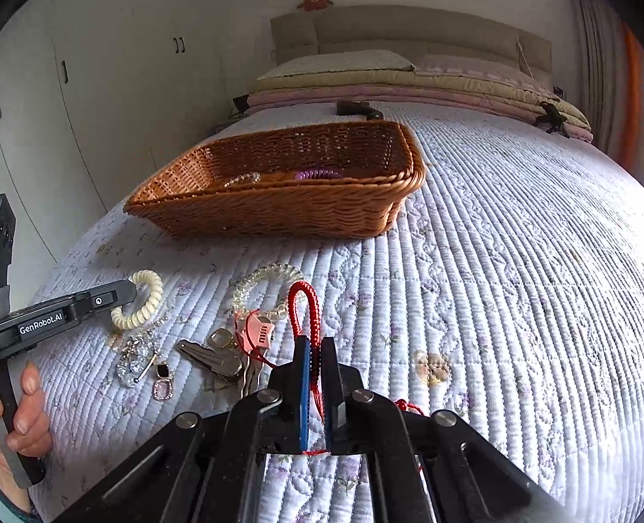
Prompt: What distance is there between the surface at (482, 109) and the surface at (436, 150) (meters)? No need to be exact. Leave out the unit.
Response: 0.82

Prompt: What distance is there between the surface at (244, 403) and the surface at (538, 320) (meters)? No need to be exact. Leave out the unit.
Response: 0.19

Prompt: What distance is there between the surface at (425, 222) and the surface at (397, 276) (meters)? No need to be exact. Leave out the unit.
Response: 0.08

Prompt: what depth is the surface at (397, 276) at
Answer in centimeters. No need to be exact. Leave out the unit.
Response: 18

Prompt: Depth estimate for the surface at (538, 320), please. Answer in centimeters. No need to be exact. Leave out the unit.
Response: 14

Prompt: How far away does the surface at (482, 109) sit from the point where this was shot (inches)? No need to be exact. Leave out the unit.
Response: 33

